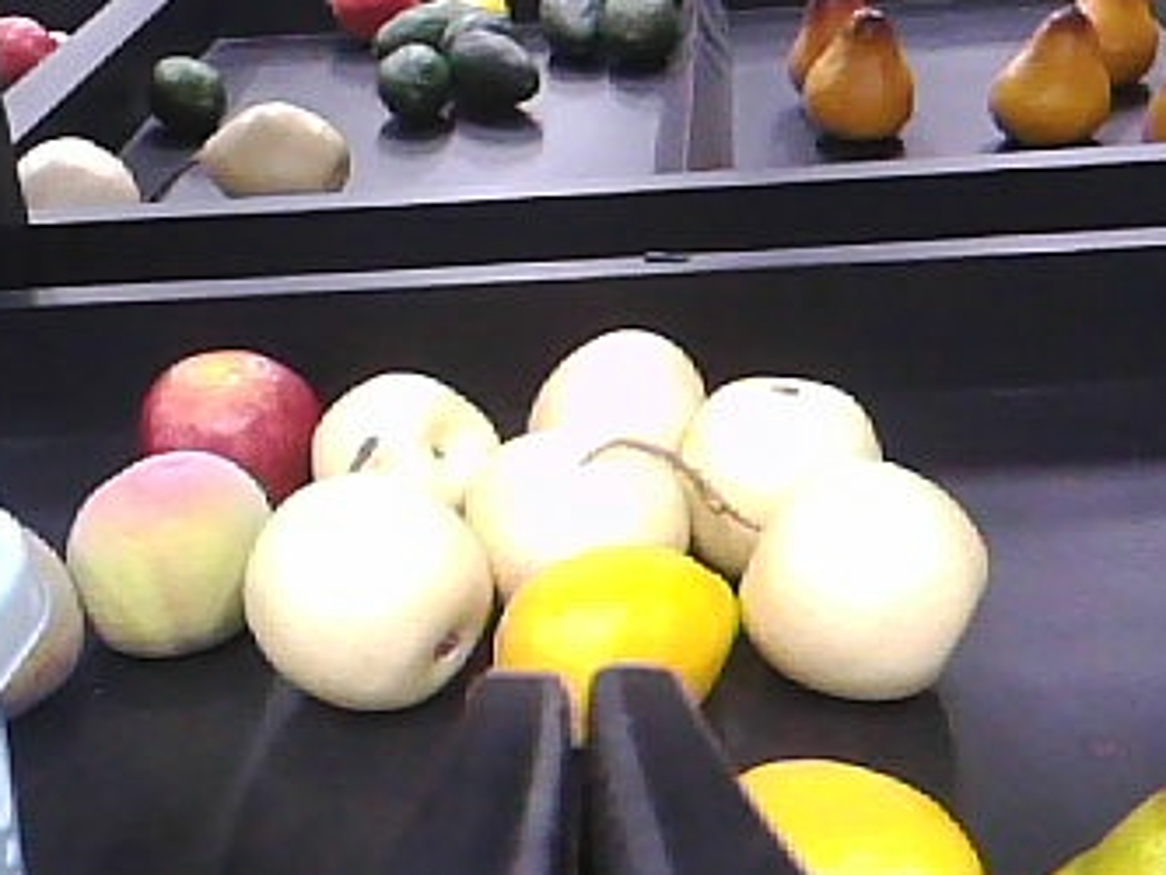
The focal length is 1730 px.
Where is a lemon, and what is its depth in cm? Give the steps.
Pixel: (635, 603)
Opposite edges: (495, 668), (734, 598)
Size in the image = √((734 − 495)² + (668 − 598)²) = 249 px
True size ≈ 8.5 cm
Depth = focal length × true size / size in the image = 1730 × 8.5 / 249 = 59.1 cm
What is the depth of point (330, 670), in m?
0.585
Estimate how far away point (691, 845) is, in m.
0.091
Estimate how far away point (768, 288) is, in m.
0.801
